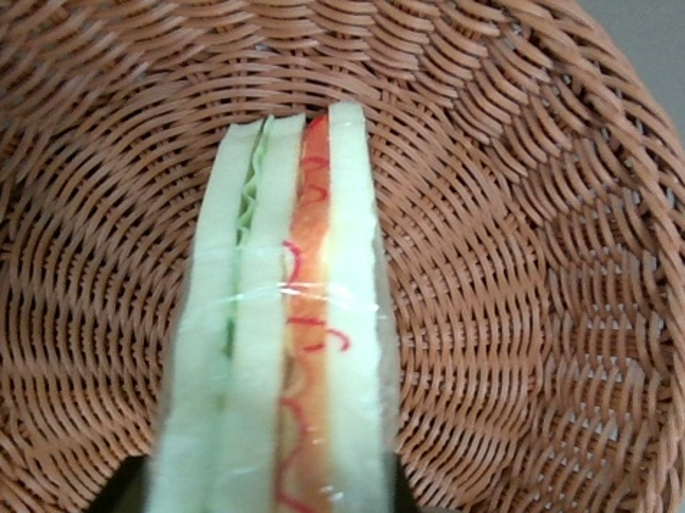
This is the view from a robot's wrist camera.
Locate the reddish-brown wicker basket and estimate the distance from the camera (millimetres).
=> column 523, row 230, 213 mm
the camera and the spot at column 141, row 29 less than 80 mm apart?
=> no
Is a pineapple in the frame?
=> no
